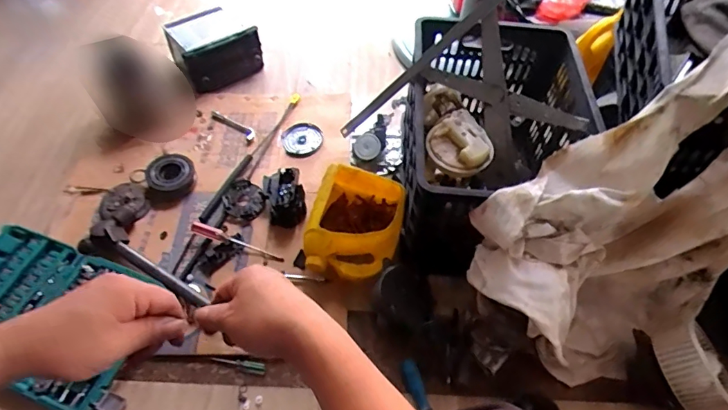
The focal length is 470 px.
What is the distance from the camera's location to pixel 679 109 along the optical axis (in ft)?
2.459

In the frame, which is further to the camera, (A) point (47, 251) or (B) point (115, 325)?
(A) point (47, 251)

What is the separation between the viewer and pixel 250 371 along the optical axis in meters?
0.827

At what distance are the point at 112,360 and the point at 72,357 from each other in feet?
0.088

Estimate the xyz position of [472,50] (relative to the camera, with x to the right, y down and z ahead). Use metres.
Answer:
(0.266, -0.376, 1.154)

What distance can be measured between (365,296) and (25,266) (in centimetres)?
63.1

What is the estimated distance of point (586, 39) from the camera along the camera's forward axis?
1275mm

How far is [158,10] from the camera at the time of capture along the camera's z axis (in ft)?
4.659

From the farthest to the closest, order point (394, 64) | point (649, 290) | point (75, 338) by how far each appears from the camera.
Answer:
point (394, 64), point (649, 290), point (75, 338)

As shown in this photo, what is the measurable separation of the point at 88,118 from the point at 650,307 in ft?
3.911

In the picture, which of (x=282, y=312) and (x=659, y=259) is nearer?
(x=282, y=312)

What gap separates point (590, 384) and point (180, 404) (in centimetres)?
72.9

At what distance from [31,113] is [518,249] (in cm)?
106.6

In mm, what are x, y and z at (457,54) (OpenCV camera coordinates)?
(226, -366, 1148)

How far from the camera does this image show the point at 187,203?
0.986 meters

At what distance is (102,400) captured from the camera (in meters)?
0.768

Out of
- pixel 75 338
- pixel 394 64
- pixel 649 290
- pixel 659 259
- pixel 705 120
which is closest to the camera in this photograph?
pixel 75 338

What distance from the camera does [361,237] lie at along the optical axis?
0.914 m

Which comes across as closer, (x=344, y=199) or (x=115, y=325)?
(x=115, y=325)

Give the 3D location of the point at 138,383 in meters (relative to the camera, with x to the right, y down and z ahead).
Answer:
(-0.385, 0.304, 0.804)

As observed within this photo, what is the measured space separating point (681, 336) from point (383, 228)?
543mm

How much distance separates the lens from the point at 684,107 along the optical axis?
29.36 inches

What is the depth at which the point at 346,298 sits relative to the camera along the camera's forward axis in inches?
35.45
